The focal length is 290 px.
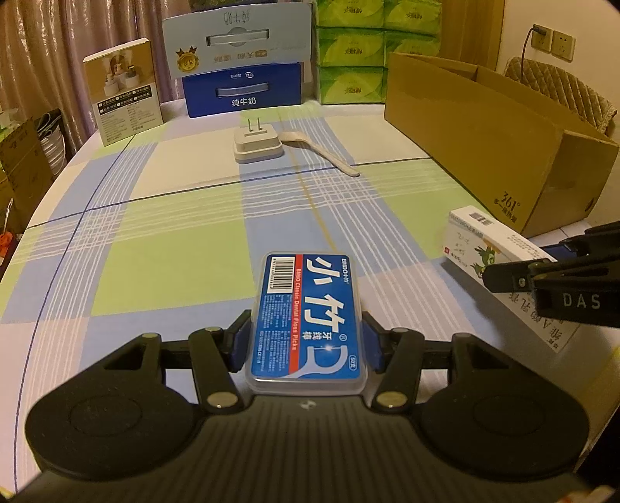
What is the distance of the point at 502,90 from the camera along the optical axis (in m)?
0.38

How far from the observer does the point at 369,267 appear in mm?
228

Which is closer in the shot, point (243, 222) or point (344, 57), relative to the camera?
point (243, 222)

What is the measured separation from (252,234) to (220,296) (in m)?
0.07

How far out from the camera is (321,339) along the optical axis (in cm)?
12.3

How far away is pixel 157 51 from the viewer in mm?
1009

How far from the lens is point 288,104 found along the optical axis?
1.703 feet

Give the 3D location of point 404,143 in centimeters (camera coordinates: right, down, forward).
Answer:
(14.5, -15.7, 40.0)

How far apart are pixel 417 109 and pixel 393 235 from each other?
0.23 metres

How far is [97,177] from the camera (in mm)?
350

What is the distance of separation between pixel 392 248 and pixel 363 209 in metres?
0.06

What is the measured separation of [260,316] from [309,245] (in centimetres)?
12.1

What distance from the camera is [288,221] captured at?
27.1 centimetres

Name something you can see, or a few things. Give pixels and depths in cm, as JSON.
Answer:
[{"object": "plug adapter", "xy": [258, 142], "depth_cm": 34.3}, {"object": "dental floss box", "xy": [308, 321], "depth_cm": 12.9}, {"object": "plastic spoon", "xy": [319, 150], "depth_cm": 36.3}]

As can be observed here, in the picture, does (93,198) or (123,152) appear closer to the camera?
(93,198)

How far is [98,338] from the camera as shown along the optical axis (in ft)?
0.56

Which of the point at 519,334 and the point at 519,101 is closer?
the point at 519,334

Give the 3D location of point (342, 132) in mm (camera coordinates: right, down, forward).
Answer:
(54, -177, 421)
